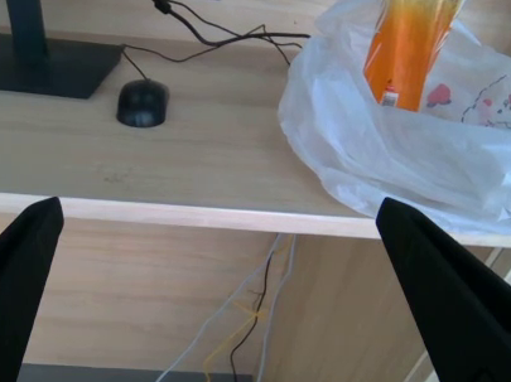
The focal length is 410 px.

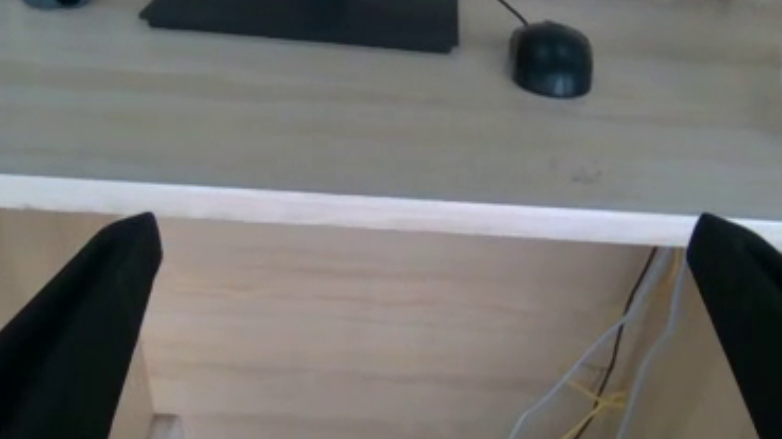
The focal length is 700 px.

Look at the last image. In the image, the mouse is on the right.
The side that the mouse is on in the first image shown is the left.
